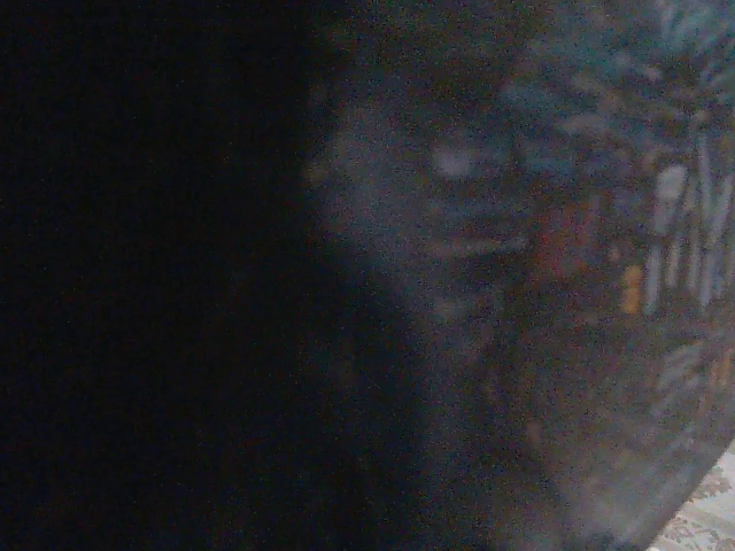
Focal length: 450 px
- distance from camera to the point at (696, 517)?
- I'd estimate 487 millimetres.
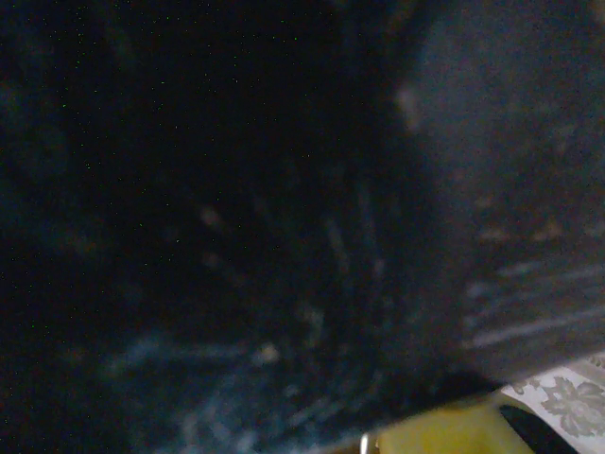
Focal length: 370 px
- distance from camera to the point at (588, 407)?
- I'd estimate 408 millimetres.
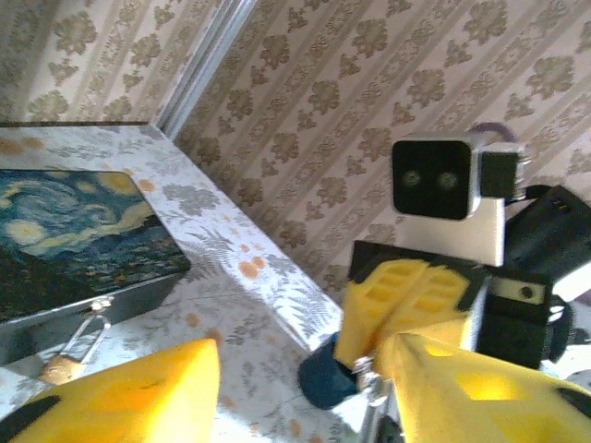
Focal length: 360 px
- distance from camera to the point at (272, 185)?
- I'd estimate 816 millimetres.
